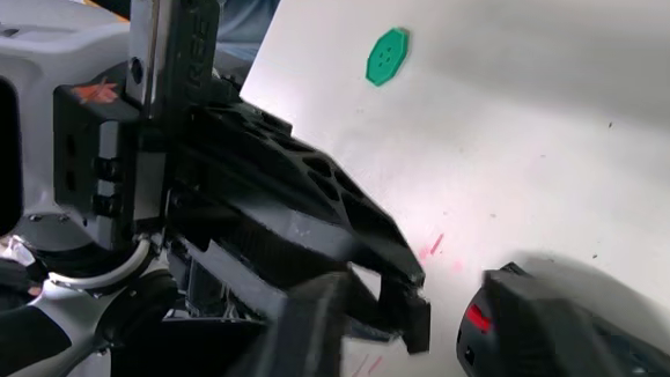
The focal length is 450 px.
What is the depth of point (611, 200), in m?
0.197
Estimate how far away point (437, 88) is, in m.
0.305
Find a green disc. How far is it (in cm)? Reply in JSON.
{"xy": [384, 56], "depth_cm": 36.0}
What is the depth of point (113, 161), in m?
0.112
